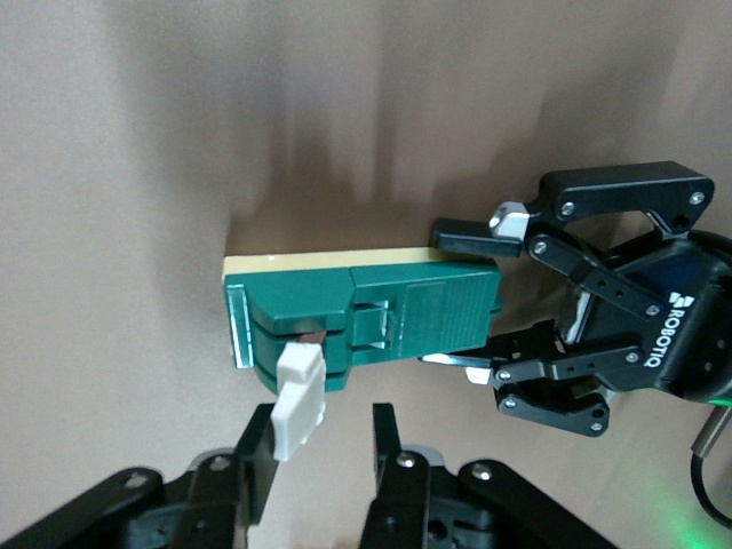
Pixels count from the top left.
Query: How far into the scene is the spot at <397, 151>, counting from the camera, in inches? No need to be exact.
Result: Around 7 in.
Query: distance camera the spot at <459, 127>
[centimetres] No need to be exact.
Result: Around 18 cm.
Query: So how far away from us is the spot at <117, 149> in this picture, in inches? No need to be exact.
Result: Around 6 in.
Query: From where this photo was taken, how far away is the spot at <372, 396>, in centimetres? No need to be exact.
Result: Around 25 cm.
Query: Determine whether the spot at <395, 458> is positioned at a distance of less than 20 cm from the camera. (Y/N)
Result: Y.
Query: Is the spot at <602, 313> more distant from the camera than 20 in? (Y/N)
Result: N.
